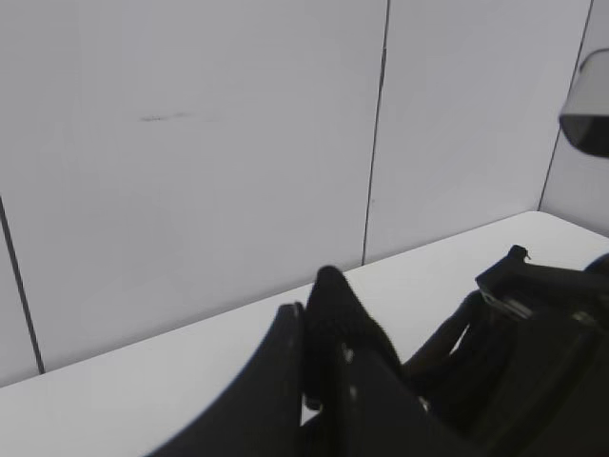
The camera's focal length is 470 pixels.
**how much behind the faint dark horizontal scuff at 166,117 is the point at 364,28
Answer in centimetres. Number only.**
7.2

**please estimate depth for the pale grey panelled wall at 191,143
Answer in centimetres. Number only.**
45.1

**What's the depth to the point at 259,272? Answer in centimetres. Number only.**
55.8

